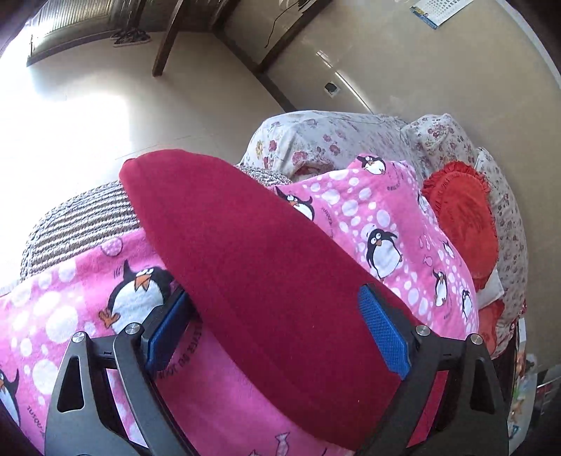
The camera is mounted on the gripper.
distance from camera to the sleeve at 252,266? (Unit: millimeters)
126mm
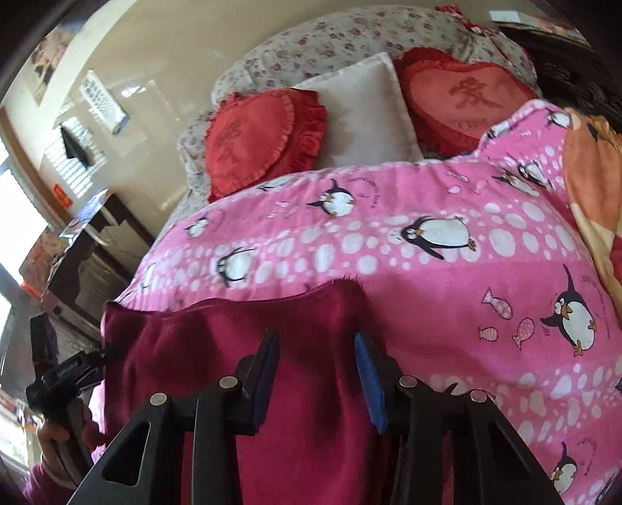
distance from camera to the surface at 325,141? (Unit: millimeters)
466mm
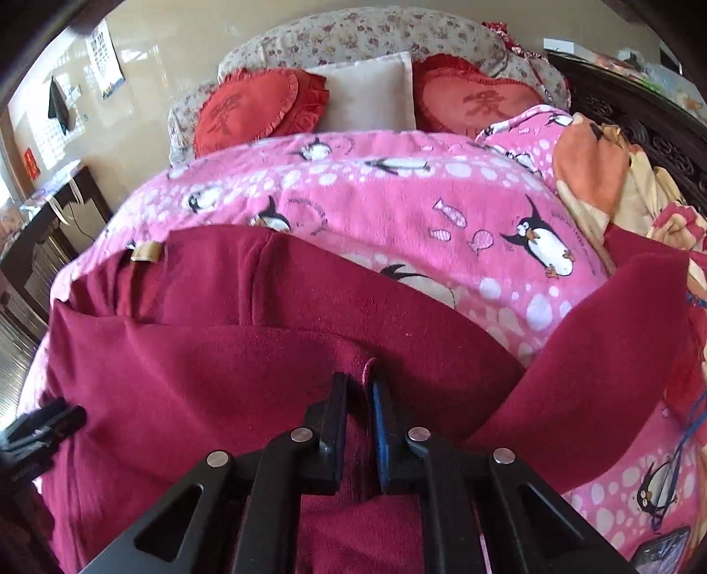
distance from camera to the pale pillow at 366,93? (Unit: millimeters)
468mm
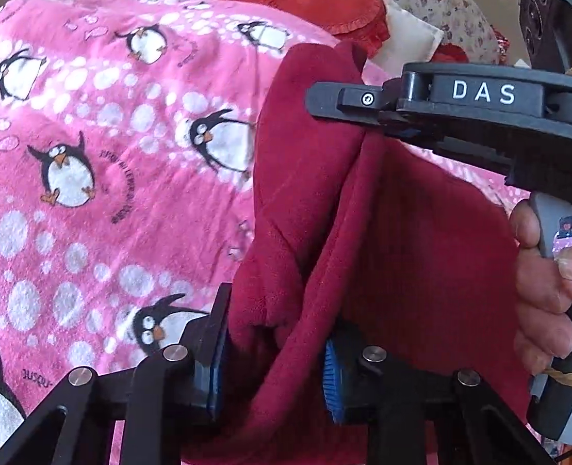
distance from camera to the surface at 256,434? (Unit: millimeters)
76mm
